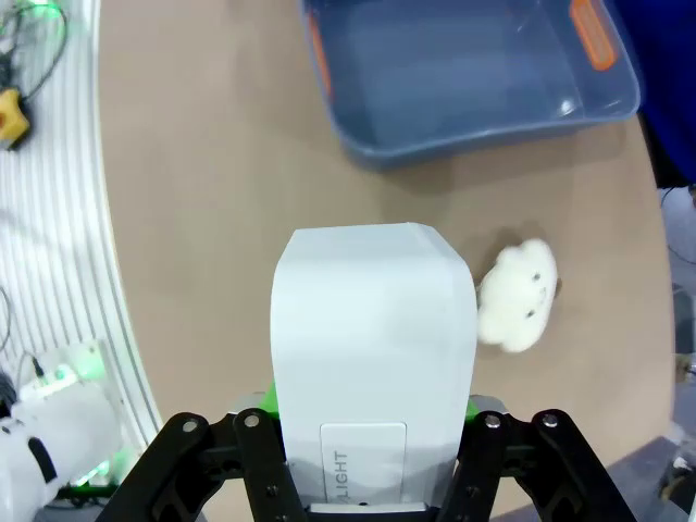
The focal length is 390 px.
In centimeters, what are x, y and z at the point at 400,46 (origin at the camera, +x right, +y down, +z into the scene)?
(5.0, -21.4, 33.6)

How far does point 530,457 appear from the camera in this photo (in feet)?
0.307

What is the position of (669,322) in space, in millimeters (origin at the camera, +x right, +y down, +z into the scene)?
(387, 65, 360)

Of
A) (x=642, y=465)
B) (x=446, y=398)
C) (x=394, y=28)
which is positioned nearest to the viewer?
(x=446, y=398)

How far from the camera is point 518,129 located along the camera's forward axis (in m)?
0.250

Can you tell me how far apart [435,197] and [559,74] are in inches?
7.70

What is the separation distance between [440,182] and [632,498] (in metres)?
1.866

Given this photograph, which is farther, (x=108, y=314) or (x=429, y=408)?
(x=108, y=314)

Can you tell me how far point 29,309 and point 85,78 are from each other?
39.5cm

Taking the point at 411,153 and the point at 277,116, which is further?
the point at 277,116

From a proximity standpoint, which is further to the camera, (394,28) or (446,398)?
(394,28)

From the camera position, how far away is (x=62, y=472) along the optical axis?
0.364 m

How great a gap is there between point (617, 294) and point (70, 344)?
75.3 centimetres

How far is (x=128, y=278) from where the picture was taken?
357mm

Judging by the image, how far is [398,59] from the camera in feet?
1.106

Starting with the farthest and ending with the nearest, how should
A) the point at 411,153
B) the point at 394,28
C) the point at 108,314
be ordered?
the point at 108,314
the point at 394,28
the point at 411,153

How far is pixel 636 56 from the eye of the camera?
0.343 metres

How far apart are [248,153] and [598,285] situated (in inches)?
14.86

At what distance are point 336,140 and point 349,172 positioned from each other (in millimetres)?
32

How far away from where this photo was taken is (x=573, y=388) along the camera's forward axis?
0.363 m

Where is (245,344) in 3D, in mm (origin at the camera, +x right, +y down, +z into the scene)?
(-98, 71, 359)

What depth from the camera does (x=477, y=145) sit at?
0.980 feet

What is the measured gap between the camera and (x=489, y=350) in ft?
1.182
